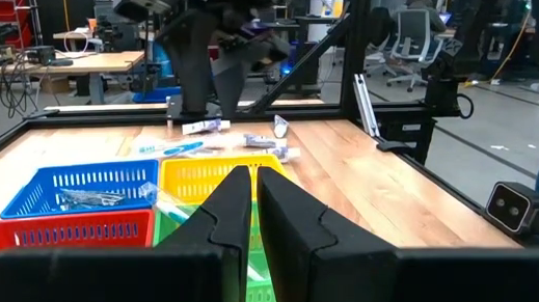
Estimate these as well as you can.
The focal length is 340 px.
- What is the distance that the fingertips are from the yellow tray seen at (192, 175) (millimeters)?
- 340 mm
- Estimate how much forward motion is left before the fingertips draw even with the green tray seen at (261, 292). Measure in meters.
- 0.096 m
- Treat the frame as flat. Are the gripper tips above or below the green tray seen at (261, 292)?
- Above
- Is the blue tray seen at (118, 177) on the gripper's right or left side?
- Left
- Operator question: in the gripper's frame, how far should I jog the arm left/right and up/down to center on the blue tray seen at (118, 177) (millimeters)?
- 144 mm to the left / 151 mm down
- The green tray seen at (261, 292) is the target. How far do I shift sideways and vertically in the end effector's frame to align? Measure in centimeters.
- 1.7 cm to the right / 14.6 cm down
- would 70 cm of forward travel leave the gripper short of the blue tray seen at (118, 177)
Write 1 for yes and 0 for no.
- 0
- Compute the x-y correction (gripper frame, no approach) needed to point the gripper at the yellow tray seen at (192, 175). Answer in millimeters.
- 53 mm to the left / 157 mm down
